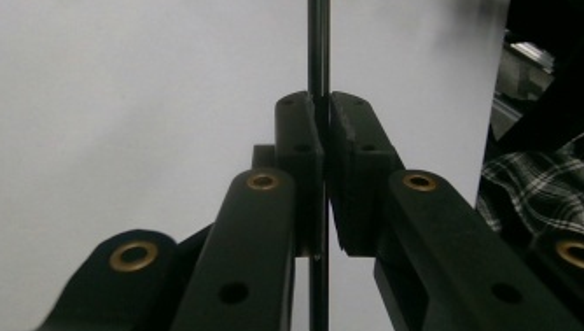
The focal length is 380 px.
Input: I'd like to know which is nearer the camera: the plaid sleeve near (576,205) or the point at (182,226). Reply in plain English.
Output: That would be the point at (182,226).
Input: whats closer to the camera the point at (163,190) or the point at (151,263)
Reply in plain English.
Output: the point at (151,263)
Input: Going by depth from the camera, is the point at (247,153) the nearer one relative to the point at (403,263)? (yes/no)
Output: no
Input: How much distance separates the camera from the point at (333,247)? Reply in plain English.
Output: Close to 20.9 cm.
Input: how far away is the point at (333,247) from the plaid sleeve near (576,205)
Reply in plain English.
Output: approx 23.7 cm
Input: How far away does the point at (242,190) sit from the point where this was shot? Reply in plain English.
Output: It's roughly 7.7 cm from the lens.
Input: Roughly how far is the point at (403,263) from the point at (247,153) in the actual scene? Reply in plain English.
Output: About 15.1 cm apart.
